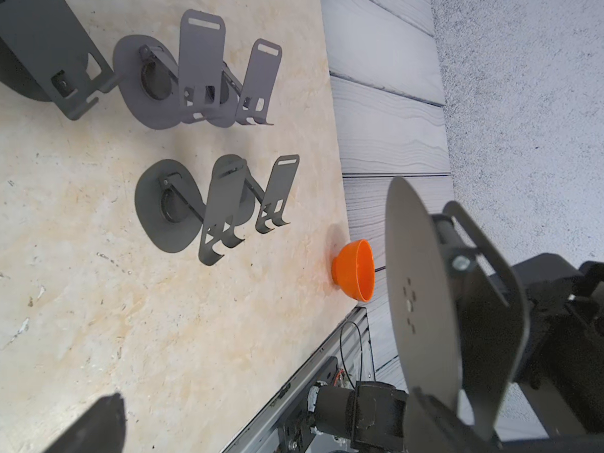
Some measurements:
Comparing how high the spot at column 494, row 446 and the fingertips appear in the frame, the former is lower.
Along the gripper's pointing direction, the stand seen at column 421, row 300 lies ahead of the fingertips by 2.4cm.
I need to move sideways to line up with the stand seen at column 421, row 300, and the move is 5.3cm to the right.
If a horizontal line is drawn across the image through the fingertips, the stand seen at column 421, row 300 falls above it.
